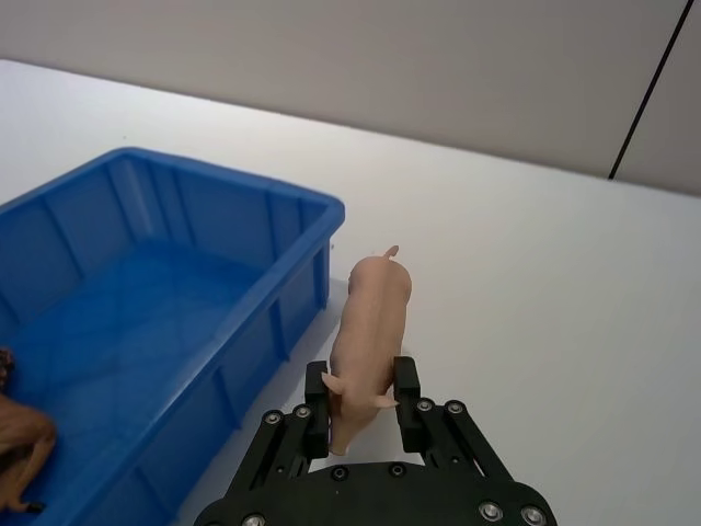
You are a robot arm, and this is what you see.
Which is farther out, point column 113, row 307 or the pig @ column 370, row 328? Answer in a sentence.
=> From the camera's viewpoint, the farther of point column 113, row 307 and the pig @ column 370, row 328 is point column 113, row 307.
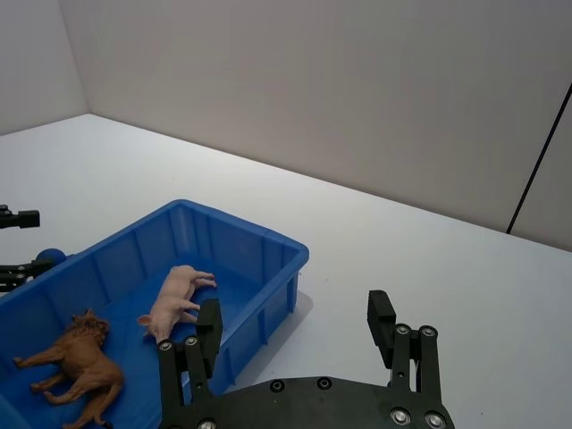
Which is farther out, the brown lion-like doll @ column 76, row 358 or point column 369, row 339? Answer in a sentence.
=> From the camera's viewpoint, the farther of the brown lion-like doll @ column 76, row 358 and point column 369, row 339 is point column 369, row 339.
